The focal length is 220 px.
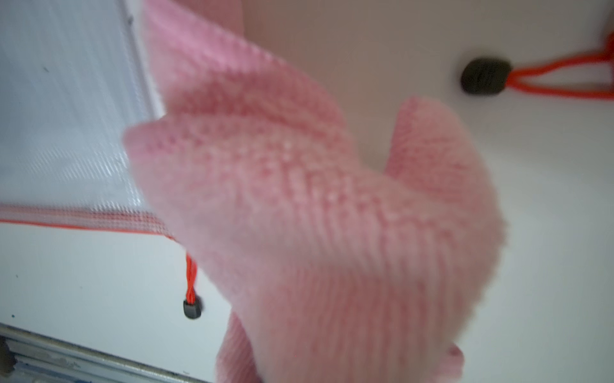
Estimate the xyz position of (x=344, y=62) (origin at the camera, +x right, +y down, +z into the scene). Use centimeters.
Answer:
(1.9, -5.9, 10.6)

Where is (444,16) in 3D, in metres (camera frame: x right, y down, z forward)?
(0.062, -0.073, 0.096)

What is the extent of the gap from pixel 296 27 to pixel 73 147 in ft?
0.501

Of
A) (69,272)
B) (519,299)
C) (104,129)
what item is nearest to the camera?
(104,129)

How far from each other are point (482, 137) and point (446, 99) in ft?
0.096

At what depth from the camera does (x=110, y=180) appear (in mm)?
142

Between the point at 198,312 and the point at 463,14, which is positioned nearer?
the point at 463,14

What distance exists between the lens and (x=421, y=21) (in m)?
0.098

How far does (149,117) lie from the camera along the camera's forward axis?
123 mm

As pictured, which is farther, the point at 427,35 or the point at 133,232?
the point at 133,232

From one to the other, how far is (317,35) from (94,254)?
0.729ft

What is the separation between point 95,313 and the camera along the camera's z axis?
204 millimetres

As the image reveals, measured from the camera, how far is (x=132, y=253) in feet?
0.549

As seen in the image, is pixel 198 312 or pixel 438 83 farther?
pixel 198 312

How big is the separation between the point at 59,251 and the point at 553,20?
0.341 m

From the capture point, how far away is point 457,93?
108 millimetres

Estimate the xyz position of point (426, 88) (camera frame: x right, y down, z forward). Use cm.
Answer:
(6.0, -4.8, 10.8)

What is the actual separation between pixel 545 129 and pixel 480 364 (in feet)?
0.621

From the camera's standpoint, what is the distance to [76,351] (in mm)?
241

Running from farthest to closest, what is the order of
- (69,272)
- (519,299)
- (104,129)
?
(69,272) > (519,299) > (104,129)

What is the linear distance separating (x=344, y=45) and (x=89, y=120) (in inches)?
5.94

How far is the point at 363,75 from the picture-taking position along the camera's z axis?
0.353ft

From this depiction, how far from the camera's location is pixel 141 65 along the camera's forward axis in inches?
4.44
